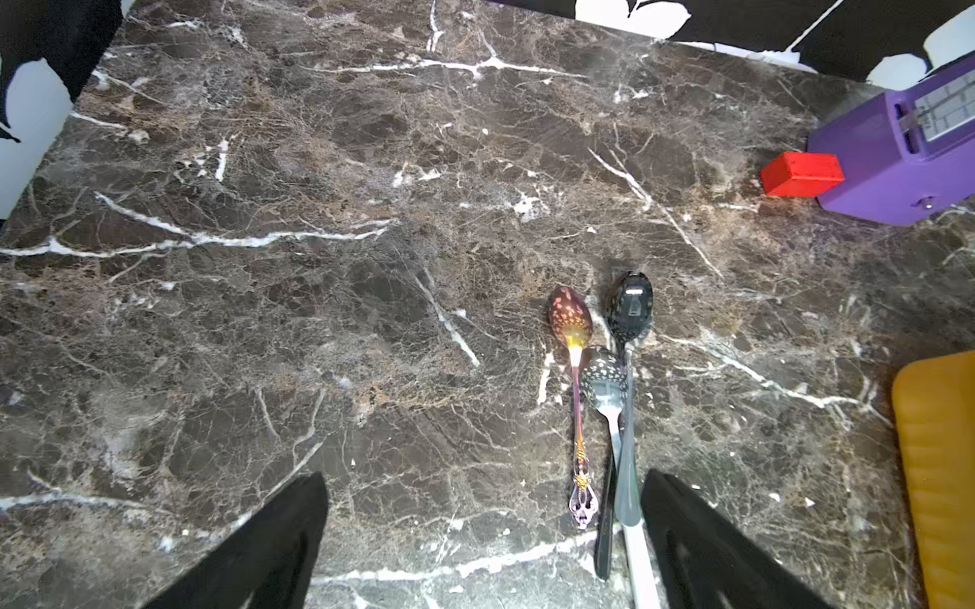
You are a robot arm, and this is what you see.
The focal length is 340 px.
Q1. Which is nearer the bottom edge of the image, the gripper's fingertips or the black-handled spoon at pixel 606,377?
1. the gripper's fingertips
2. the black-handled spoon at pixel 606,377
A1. 1.

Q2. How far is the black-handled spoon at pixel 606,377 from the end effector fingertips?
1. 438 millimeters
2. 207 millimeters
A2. 2.

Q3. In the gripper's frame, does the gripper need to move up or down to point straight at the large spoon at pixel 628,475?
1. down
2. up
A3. 1.

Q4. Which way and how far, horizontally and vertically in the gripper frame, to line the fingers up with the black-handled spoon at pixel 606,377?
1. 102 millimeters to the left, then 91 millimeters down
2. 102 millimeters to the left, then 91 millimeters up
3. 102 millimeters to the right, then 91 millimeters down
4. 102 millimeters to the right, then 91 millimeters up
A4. 3.

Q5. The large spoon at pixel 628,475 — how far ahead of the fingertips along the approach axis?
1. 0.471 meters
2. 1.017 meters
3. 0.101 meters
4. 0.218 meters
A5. 3.

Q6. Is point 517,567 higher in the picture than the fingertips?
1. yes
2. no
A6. 2.

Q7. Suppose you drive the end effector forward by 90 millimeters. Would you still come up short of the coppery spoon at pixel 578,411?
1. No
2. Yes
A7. 2.

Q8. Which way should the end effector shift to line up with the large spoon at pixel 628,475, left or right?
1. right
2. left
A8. 1.

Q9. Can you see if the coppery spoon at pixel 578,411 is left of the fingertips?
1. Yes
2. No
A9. 2.

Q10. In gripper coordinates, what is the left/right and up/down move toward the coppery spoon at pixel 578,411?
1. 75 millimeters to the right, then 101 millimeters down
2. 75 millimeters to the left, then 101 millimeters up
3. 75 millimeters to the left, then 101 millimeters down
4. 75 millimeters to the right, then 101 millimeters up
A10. 1.

